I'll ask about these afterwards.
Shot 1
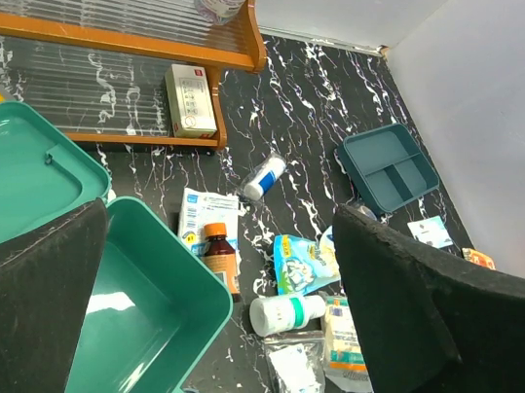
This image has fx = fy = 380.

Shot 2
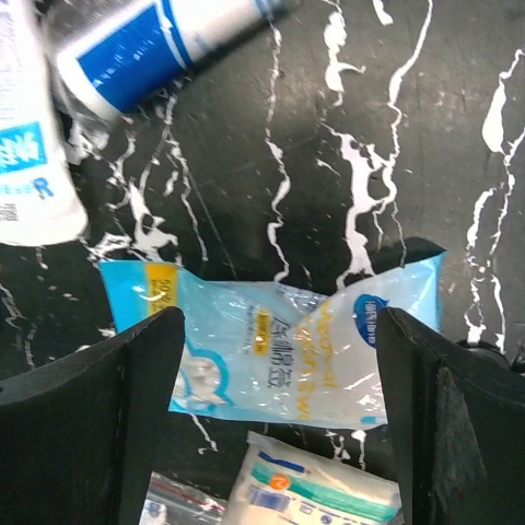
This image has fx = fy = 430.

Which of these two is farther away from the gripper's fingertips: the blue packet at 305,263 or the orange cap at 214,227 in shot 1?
blue packet
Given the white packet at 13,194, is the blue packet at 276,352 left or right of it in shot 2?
right
